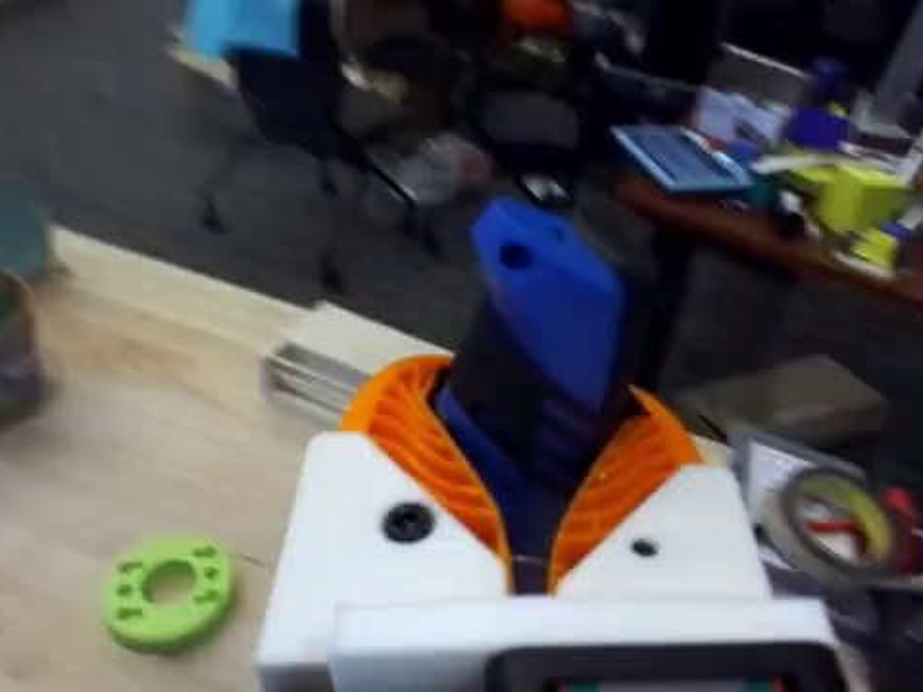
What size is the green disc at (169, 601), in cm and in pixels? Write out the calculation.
Actual size ≈ 8.7 cm
Endpoints: (169, 537), (169, 650)
Size in the image = 650 - 537 = 113 px
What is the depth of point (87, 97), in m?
3.280
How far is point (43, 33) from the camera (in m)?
3.754
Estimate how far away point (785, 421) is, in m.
2.034
